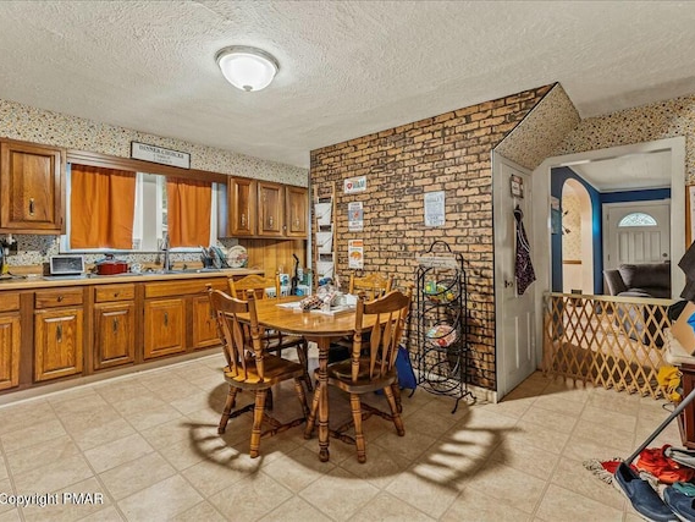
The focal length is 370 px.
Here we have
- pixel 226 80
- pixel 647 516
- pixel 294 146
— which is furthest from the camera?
pixel 294 146

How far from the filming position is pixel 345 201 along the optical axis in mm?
4106

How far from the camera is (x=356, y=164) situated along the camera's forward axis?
158 inches

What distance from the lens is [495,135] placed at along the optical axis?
9.76ft

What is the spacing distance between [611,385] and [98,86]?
189 inches

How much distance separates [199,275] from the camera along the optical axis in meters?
3.89

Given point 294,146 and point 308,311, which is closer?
point 308,311

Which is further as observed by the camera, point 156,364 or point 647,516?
point 156,364

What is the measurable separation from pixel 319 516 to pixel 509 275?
2376mm

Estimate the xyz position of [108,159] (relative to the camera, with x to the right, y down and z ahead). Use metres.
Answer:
(-2.37, -1.00, 3.59)

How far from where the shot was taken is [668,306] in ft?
10.0

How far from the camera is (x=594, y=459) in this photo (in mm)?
2141

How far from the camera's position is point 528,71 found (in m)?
2.54

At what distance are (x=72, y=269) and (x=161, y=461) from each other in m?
2.26

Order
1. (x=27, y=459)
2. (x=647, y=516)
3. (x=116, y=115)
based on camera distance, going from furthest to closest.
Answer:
(x=116, y=115) → (x=27, y=459) → (x=647, y=516)

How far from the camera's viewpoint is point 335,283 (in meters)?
3.10

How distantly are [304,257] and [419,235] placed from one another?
261 centimetres

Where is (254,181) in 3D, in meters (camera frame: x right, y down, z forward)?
(-1.20, -1.02, 4.71)

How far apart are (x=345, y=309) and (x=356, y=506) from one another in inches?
46.1

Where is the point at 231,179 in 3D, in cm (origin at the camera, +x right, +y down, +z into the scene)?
(-142, -100, 447)

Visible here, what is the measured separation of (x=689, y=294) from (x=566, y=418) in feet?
3.92

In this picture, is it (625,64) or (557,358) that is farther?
(557,358)

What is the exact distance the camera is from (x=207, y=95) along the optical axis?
2.95 meters
